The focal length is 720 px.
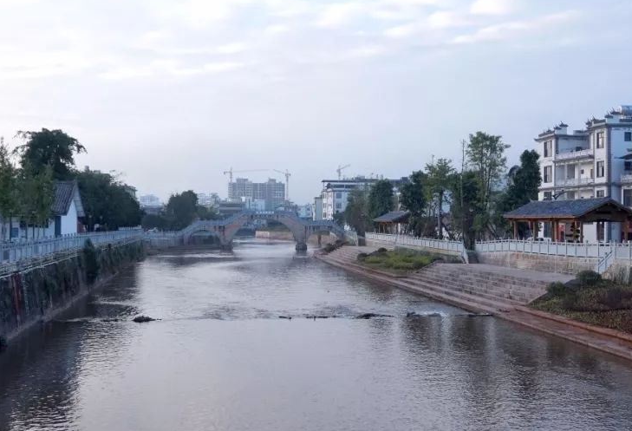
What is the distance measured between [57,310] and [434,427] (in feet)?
95.1

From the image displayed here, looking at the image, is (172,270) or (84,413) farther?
(172,270)

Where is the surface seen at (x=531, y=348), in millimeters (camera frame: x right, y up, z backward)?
(8986, -5550, -30287)

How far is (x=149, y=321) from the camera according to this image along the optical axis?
125ft

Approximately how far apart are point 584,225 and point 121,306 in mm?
41413

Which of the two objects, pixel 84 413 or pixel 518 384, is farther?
pixel 518 384

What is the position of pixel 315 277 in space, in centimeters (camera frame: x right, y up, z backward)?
(-10, -597, -6962)

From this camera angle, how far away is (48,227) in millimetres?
62777

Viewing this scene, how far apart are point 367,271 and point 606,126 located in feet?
85.9

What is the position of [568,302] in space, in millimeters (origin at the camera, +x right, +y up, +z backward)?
(12532, -4311, -36021)

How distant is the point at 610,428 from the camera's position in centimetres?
1899

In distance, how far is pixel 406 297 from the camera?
50543 mm

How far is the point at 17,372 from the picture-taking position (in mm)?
25537

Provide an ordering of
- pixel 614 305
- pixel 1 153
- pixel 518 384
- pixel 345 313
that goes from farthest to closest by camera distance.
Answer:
pixel 1 153 → pixel 345 313 → pixel 614 305 → pixel 518 384

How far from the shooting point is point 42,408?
20850 millimetres

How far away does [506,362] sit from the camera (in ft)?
90.1

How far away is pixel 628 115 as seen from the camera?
7208 centimetres

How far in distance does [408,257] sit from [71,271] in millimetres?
32185

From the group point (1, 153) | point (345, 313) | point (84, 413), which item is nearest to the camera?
point (84, 413)

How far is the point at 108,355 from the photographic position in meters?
28.9

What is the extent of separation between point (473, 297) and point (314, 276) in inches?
1093

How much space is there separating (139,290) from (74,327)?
60.5 ft

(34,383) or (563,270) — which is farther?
(563,270)
